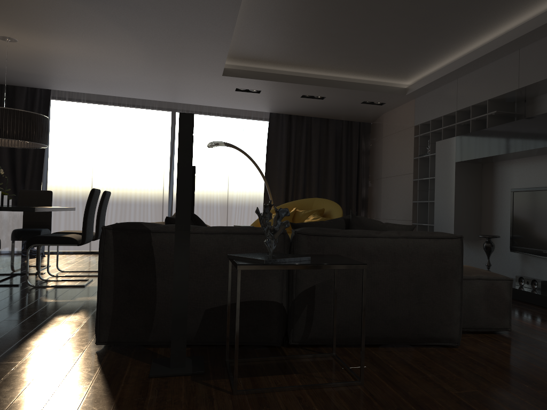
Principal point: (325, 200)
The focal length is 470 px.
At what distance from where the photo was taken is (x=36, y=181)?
7.23 meters

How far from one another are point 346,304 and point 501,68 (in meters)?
3.53

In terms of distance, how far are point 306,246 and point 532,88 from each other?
327cm

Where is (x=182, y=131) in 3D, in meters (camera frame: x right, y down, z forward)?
(-0.70, -0.34, 2.31)

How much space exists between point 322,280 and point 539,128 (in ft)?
9.54

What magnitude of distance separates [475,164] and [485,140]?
711 mm

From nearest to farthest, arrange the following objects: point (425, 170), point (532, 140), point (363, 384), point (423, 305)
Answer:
point (363, 384) → point (423, 305) → point (532, 140) → point (425, 170)

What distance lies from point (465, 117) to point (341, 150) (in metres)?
3.34

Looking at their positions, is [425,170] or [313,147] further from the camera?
[313,147]

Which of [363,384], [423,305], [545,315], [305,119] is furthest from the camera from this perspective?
[305,119]

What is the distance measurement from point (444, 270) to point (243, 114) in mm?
6412

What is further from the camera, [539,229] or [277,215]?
[539,229]

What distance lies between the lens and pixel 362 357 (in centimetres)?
218

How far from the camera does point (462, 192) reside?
5847 mm

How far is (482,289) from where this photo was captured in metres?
3.16

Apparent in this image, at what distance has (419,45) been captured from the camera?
5246 mm

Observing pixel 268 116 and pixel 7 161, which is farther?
pixel 268 116

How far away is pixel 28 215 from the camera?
5861 millimetres

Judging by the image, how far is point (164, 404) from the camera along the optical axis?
6.23 ft

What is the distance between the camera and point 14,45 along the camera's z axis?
16.7 ft

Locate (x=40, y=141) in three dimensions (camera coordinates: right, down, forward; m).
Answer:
(-2.94, -0.61, 4.87)

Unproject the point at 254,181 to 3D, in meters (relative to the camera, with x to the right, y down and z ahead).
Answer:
(-1.31, -0.35, 8.62)

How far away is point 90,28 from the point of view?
14.8ft
